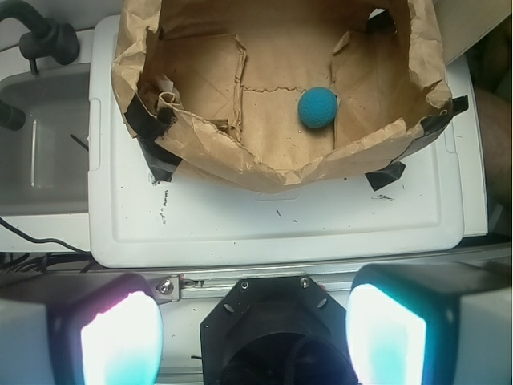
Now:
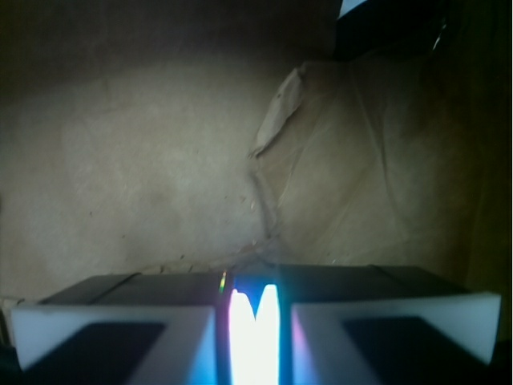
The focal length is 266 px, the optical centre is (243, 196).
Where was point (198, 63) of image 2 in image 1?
[318, 27]
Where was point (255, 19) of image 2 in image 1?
[340, 16]
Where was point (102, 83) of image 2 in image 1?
[288, 28]
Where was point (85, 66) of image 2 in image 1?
[284, 21]
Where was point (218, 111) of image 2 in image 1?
[321, 44]
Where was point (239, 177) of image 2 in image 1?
[324, 66]
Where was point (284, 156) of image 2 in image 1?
[340, 59]
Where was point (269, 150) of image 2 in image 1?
[336, 56]
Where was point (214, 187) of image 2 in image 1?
[315, 67]
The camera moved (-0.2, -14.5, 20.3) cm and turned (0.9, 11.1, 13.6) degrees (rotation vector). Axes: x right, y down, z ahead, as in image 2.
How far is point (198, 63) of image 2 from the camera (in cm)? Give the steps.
In image 1: (318, 27)
Lens distortion: too large to triangulate
Depth by eye ≈ 9.7 cm
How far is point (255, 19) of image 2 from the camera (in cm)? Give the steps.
In image 1: (340, 16)
Lens distortion: too large to triangulate
Depth by eye ≈ 9.5 cm
